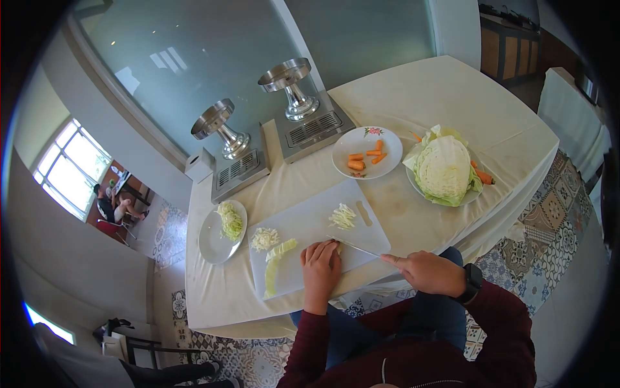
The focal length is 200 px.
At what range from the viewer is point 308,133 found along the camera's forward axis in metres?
0.66

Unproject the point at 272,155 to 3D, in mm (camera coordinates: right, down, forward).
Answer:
(-152, -163, 718)

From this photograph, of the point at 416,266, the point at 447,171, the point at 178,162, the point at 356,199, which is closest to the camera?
the point at 416,266

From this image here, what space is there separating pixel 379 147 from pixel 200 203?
761 mm

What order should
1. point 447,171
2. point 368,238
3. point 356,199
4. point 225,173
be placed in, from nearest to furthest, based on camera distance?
point 447,171, point 368,238, point 356,199, point 225,173

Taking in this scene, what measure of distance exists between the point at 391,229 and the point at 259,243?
0.34 m

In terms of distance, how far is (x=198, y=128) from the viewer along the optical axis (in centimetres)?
69.8

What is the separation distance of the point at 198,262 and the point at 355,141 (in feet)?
2.21

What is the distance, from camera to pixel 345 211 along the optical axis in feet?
1.57

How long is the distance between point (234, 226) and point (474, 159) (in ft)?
2.35

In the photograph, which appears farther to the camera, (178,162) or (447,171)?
(178,162)

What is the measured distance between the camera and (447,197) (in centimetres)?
36.7

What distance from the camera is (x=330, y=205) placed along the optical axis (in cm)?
51.8

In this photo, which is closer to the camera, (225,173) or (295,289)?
(295,289)

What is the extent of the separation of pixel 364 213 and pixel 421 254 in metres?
0.20

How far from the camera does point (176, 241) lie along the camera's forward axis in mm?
1935

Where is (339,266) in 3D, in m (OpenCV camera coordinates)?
(0.057, 0.145, 0.409)

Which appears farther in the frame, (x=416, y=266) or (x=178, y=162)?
(x=178, y=162)

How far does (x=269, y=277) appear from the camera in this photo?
451 millimetres

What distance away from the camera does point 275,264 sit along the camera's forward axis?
1.522ft

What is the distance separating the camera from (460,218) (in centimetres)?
37.6

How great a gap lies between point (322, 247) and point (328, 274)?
60 mm

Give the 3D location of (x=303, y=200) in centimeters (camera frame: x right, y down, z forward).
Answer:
(-2.9, 0.3, 57.5)
